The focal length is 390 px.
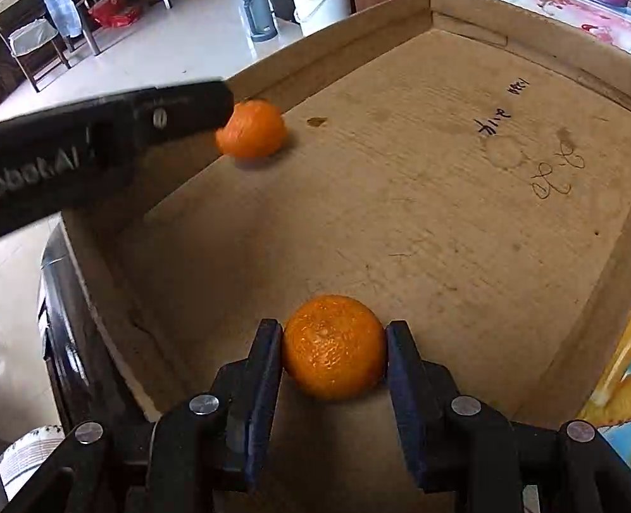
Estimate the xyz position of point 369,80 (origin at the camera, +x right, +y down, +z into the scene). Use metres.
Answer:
(0.034, -0.113, 0.231)

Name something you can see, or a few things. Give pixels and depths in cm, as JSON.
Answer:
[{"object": "shallow brown cardboard tray", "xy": [462, 198], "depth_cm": 16.5}]

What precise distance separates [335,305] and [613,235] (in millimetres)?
132

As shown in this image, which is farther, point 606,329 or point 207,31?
point 207,31

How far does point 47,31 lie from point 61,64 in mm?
454

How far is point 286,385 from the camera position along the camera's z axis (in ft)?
0.442

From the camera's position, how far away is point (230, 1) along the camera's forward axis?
2546 mm

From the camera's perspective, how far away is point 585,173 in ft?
0.525

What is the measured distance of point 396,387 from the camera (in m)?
0.101

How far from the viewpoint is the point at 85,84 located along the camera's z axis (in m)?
2.256

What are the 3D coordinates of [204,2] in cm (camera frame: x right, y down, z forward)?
(-97.9, -215.4, 271.8)

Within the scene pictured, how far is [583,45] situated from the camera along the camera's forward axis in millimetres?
182

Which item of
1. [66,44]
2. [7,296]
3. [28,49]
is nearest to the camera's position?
[7,296]

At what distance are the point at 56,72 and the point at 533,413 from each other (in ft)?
12.879

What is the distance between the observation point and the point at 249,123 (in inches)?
7.18

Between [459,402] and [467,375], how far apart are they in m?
0.051

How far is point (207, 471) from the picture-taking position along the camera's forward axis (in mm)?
64

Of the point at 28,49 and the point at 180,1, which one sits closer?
the point at 28,49
